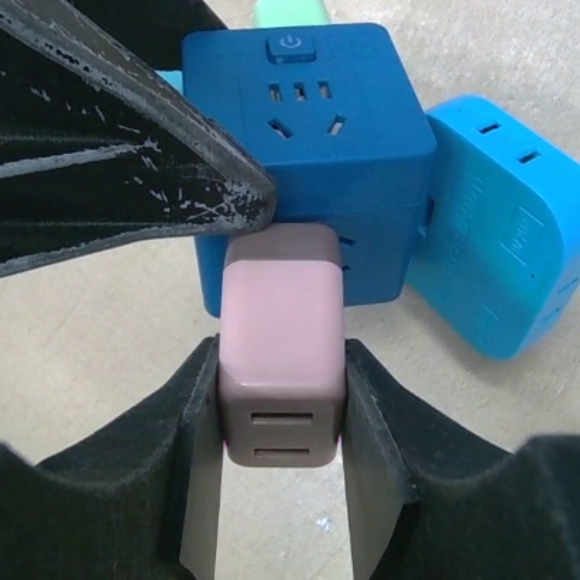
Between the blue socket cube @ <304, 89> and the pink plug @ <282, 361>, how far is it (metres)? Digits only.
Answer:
0.071
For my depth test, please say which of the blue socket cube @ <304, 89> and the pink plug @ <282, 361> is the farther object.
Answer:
blue socket cube
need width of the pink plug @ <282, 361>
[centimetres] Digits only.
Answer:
2.5
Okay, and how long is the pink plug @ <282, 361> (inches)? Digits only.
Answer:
2.1
